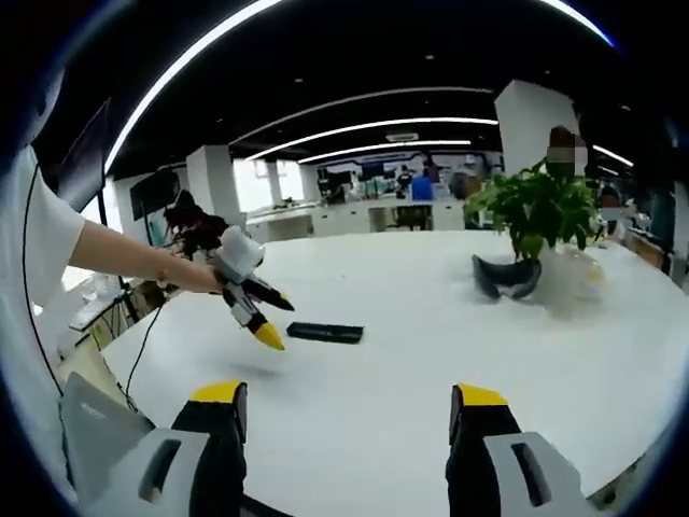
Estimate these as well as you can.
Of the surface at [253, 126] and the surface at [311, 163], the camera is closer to the surface at [253, 126].
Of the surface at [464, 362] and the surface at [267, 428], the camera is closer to the surface at [267, 428].
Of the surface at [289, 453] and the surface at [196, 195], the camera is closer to the surface at [289, 453].
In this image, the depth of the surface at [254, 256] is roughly 32.9 centimetres.
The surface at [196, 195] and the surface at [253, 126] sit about 163.0 centimetres from each other.
